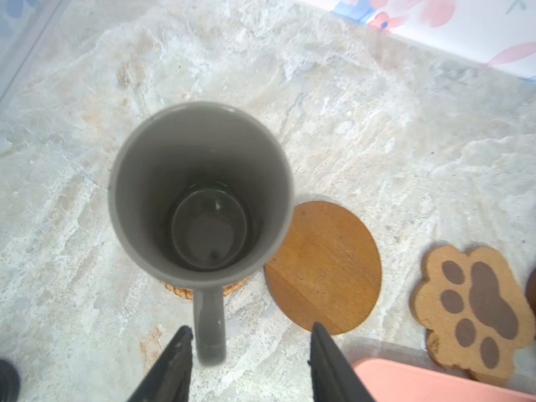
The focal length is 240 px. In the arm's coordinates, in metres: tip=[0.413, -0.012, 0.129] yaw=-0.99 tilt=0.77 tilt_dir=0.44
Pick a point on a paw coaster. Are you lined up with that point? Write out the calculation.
Paw coaster: pixel (469, 303)
Where the gripper would land if lowered vertically: (231, 304)
Gap right in the image: about 0.224 m
Gap up in the image: about -0.003 m
Image right, in the arm's axes = (cos(yaw), sin(yaw)) = (cos(-0.99), sin(-0.99)) = (0.549, -0.836)
Image up, in the arm's axes = (-sin(yaw), cos(yaw)) = (0.836, 0.549)
Move = gap right * image right + gap up * image up = 0.224 * (0.549, -0.836) + (-0.003) * (0.836, 0.549) = (0.120, -0.189) m
New position = tip + move = (0.413, -0.012) + (0.120, -0.189) = (0.533, -0.201) m
Length of the move = sqrt(0.120^2 + (-0.189)^2) = 0.224 m
Lined up (within 0.02 m)? 0.224 >= 0.02, so no
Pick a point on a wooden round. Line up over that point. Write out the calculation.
Wooden round: pixel (322, 272)
Where the gripper would land if lowered vertically: (231, 304)
Gap right in the image: about 0.080 m
Gap up in the image: about 0.024 m
Image right, in the arm's axes = (cos(yaw), sin(yaw)) = (cos(-0.99), sin(-0.99)) = (0.549, -0.836)
Image up, in the arm's axes = (-sin(yaw), cos(yaw)) = (0.836, 0.549)
Move = gap right * image right + gap up * image up = 0.080 * (0.549, -0.836) + 0.024 * (0.836, 0.549) = (0.064, -0.054) m
New position = tip + move = (0.413, -0.012) + (0.064, -0.054) = (0.477, -0.066) m
Length of the move = sqrt(0.064^2 + (-0.054)^2) = 0.084 m
Lined up to begin with (within 0.02 m)? 0.084 >= 0.02, so no
